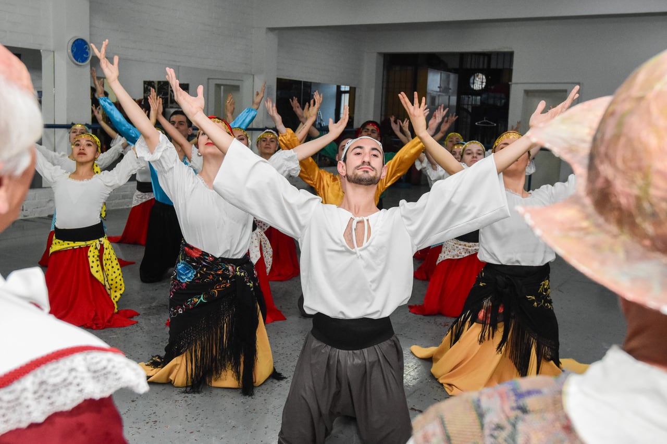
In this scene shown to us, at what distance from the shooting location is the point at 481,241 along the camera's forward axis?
3166mm

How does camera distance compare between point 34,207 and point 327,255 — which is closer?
point 327,255

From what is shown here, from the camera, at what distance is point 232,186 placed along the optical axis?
213cm

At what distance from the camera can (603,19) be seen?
9594 millimetres

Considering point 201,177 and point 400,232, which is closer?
point 400,232

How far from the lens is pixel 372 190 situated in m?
2.40

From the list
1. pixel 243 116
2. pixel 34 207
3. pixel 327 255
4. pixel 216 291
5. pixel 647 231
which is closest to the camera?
pixel 647 231

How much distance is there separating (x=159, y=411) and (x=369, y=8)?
7.43 meters

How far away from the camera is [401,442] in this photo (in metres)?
2.19

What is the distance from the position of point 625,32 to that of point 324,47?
5.21m

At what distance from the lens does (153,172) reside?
17.0 ft

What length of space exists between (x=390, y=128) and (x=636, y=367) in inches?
471

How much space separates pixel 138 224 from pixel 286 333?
9.72 feet

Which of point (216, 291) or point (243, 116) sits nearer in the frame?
point (216, 291)

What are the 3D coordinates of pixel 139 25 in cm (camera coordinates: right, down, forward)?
(-262, -266, 811)

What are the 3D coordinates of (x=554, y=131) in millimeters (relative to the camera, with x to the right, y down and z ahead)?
(256, -105, 697)

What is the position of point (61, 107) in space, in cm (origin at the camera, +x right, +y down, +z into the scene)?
(-328, -138, 723)

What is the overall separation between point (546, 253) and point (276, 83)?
8.02 meters

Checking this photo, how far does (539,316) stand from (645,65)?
2.69m

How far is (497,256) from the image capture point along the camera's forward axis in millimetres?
3113

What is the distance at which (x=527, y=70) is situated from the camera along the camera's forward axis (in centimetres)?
1031

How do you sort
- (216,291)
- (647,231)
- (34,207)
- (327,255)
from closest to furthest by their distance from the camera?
(647,231) → (327,255) → (216,291) → (34,207)

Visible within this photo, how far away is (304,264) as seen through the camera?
89.5 inches
